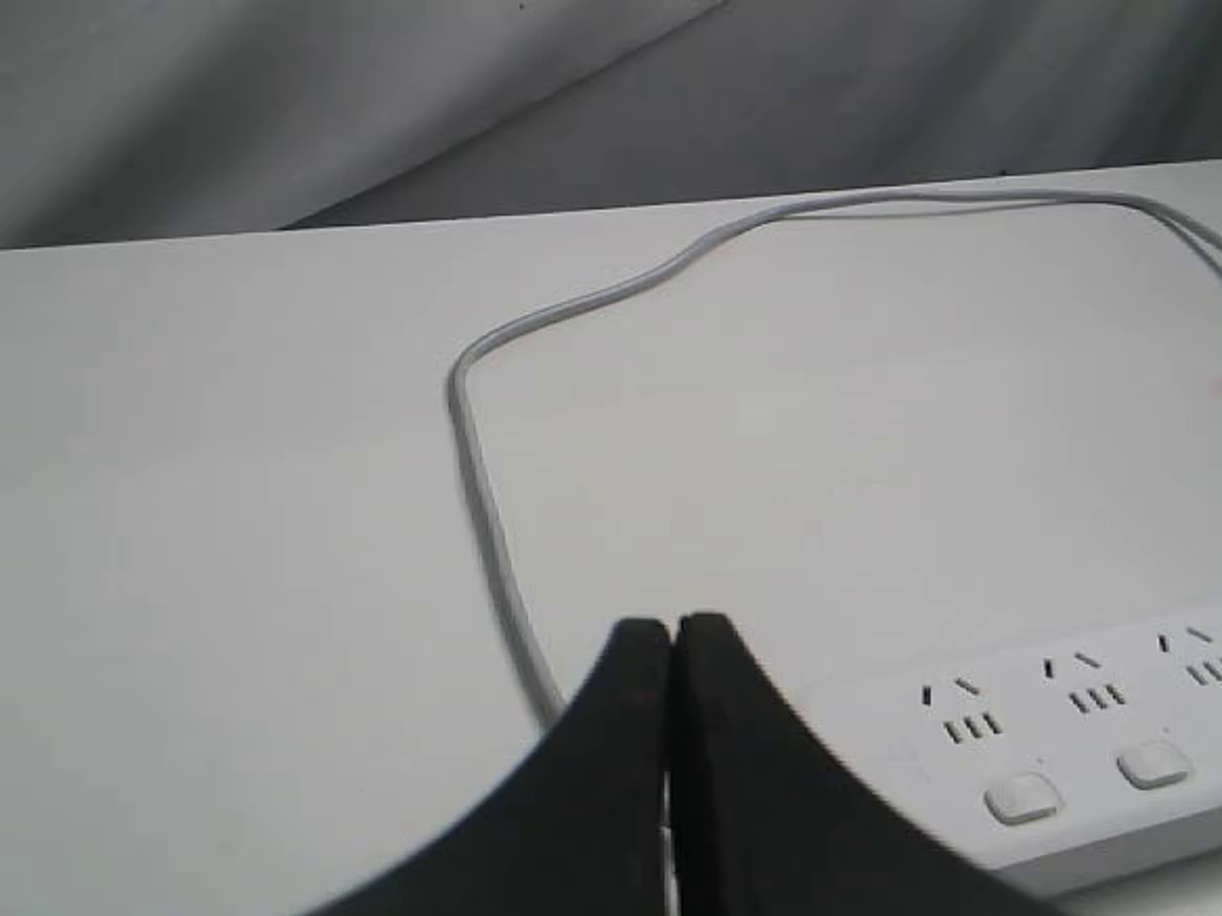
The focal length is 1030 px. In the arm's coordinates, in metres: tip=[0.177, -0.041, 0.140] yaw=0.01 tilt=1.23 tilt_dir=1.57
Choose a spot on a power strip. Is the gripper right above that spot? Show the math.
Power strip: at (1082, 759)
Spot straight below the gripper: below the image
Error right in the image ≈ 0.119 m
Error up in the image ≈ 0.097 m
Image right, in the arm's axes = (cos(yaw), sin(yaw)) = (cos(0.01), sin(0.01)) = (1.000, 0.010)
Image up, in the arm's axes = (-sin(yaw), cos(yaw)) = (-0.010, 1.000)
Move = error right * image right + error up * image up = 0.119 * (1.000, 0.010) + 0.097 * (-0.010, 1.000) = (0.118, 0.098) m
New position = tip + move = (0.177, -0.041) + (0.118, 0.098) = (0.295, 0.057) m
Length of the move = sqrt(0.118^2 + 0.098^2) = 0.153 m
Lined up (within 0.02 m)? 0.153 >= 0.02, so no
